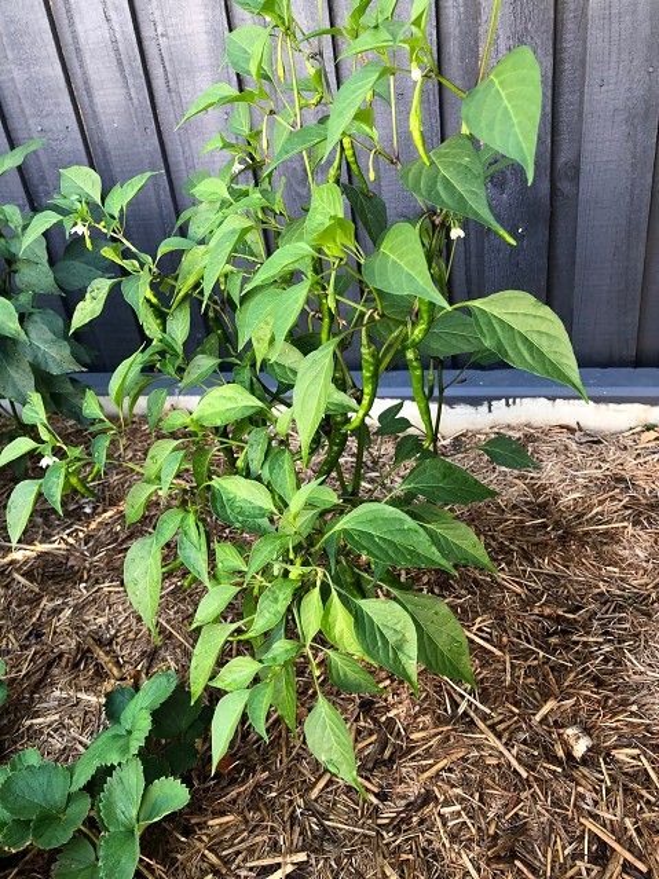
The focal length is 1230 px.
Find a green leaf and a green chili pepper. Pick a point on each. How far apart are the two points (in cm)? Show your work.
Green leaf: pixel (508, 107), depth ≈ 83.4 cm
Green chili pepper: pixel (366, 381), depth ≈ 113.7 cm
Offset across the image ≈ 19.2 cm
Depth offset = 113.7 − 83.4 = 30.3 cm
Total distance = √(offset across the image² + depth offset²) = √(19.2² + 30.3²) = 35.9 cm
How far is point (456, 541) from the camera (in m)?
1.21
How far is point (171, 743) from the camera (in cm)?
131.3
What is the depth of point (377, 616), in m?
1.09
